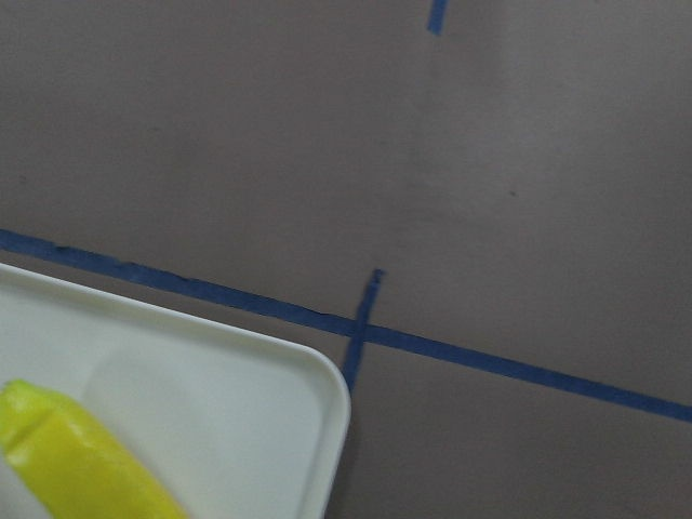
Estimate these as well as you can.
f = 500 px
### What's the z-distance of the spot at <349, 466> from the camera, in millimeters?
Depth: 265 millimeters.

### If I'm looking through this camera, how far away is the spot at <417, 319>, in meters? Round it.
Depth: 0.29 meters.

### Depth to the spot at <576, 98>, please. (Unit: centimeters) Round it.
Estimated at 35 centimeters.

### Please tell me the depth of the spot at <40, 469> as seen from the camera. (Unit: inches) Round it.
Somewhere near 8 inches.

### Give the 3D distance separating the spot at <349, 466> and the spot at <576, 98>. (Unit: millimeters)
Somewhere around 289 millimeters.

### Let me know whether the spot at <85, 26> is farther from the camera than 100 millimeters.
yes

